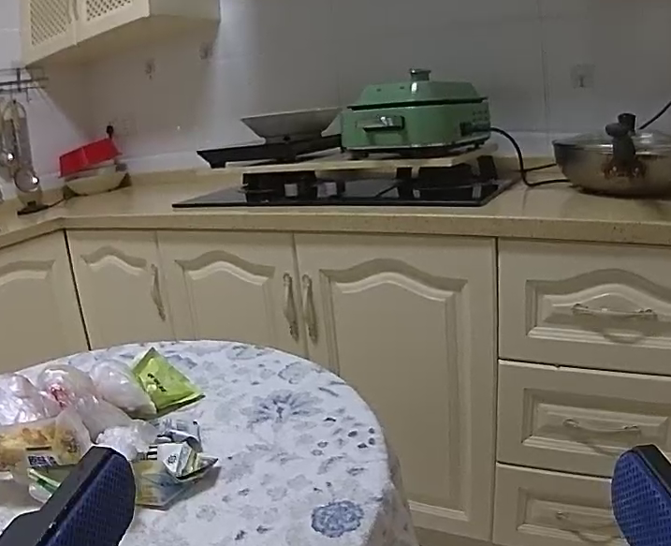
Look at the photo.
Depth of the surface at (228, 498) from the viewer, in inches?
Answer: 16.3 in
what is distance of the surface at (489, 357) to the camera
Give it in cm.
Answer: 99.2 cm
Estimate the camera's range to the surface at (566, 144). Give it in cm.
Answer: 104.3 cm
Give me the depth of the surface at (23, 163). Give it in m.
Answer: 1.929 m
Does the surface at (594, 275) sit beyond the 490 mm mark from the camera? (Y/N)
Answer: Y
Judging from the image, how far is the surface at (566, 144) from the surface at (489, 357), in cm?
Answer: 44.0 cm
